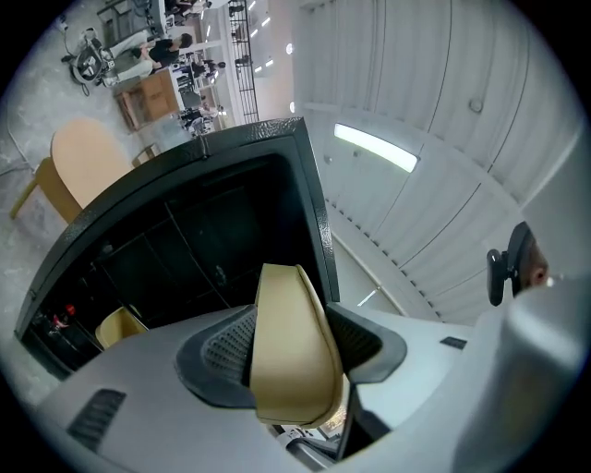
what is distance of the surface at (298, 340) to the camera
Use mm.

78 mm

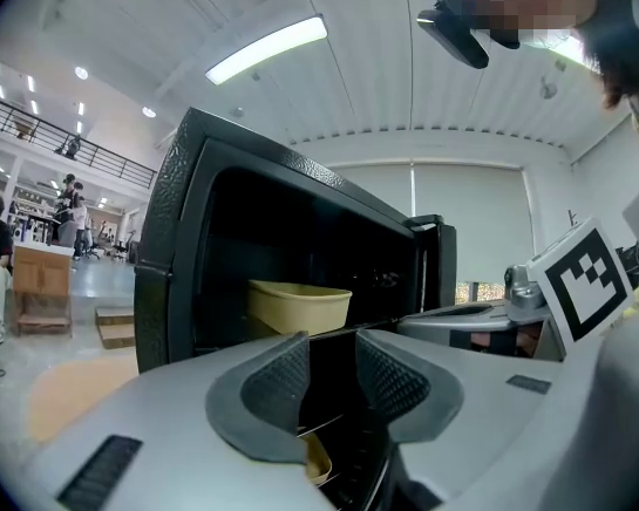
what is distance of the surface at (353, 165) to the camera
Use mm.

2103 mm

